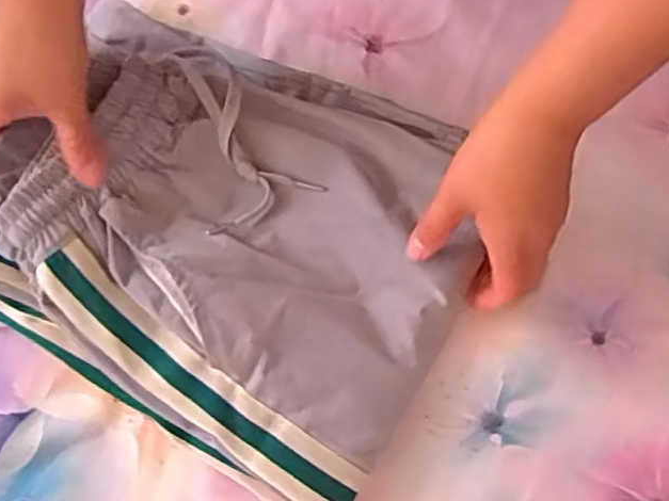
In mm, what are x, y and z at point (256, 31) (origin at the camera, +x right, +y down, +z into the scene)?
(-57, -158, 534)

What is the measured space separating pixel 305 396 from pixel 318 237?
10.4cm

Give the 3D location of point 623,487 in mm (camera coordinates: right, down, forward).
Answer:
(189, 156, 475)

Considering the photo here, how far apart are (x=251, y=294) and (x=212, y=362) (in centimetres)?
4.8

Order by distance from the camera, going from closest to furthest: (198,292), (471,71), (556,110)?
(556,110)
(198,292)
(471,71)

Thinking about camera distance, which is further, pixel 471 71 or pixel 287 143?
pixel 471 71

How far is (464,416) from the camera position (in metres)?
0.48

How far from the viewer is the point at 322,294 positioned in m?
0.46

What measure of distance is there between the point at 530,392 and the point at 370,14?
0.29 m

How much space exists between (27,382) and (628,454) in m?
0.40

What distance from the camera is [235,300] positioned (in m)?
0.44

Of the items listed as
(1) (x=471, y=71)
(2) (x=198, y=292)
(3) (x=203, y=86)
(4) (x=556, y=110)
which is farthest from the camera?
(1) (x=471, y=71)

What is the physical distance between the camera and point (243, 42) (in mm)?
531

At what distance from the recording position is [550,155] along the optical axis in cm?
39.6

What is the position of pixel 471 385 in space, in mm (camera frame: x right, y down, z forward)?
(90, 90, 479)

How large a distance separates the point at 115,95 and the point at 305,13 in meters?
0.16

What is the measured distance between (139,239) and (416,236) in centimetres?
17.4

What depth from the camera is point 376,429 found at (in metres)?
0.44

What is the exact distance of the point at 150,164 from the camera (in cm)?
47.4

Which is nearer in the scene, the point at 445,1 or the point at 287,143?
the point at 287,143

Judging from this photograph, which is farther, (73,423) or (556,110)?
(73,423)

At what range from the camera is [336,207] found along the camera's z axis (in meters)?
0.47

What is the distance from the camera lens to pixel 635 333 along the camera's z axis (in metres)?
0.50
